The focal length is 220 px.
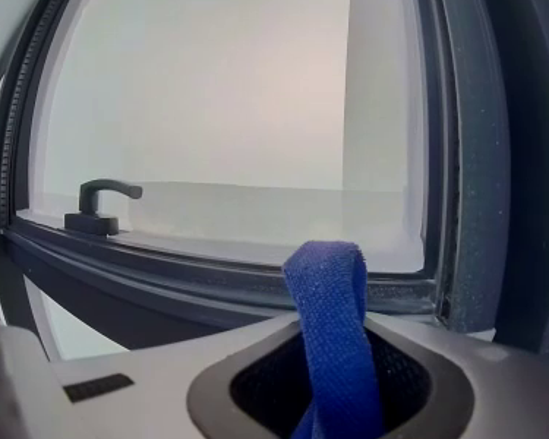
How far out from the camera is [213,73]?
0.210 m

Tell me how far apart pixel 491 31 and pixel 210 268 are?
0.233 m

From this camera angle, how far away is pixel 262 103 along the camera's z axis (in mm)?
192

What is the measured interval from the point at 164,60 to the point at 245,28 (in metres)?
0.113

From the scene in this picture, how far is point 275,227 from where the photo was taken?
19.8cm

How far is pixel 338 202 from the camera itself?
175 millimetres

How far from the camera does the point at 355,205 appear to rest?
6.67 inches

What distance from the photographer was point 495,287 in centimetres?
7.1

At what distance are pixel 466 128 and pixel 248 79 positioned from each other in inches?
7.59

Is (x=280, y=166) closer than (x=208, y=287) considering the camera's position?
No

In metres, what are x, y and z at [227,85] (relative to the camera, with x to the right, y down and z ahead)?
(-0.052, -0.131, 0.204)

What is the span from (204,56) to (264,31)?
0.072 m

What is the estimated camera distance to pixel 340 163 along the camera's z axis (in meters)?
0.172

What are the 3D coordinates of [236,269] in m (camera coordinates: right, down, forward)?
(-0.027, 0.035, 0.157)

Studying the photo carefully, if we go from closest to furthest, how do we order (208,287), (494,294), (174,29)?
(494,294) → (208,287) → (174,29)

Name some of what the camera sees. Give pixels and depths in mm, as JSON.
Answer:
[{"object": "blue cloth", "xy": [325, 280], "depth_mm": 79}]

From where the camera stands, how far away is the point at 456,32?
6.9cm

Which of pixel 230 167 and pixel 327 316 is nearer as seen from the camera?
pixel 327 316
